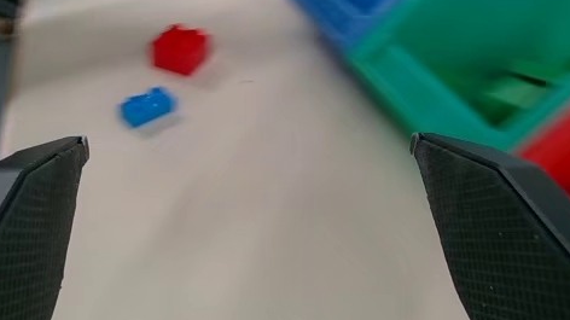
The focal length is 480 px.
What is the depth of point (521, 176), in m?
0.073
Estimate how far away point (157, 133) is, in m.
0.268
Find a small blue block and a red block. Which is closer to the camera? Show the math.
Small blue block: pixel (138, 111), depth: about 27.0 cm
Red block: pixel (181, 48), depth: about 31.4 cm
Comparison: 27.0 < 31.4
Closer to the camera: small blue block
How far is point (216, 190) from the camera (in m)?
0.235
